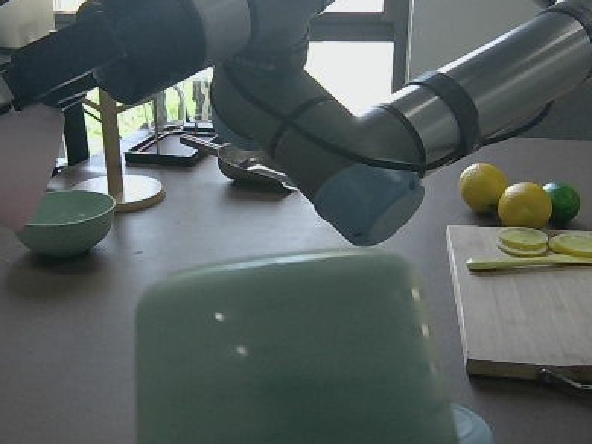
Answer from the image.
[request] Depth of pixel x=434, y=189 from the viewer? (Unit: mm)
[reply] 1128 mm.
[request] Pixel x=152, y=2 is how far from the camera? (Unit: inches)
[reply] 17.5 in.
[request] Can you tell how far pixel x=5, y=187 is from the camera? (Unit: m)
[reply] 0.485 m.
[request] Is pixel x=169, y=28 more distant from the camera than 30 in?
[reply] No.
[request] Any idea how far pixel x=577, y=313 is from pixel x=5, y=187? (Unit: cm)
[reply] 55.3 cm.
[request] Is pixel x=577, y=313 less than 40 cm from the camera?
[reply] No.
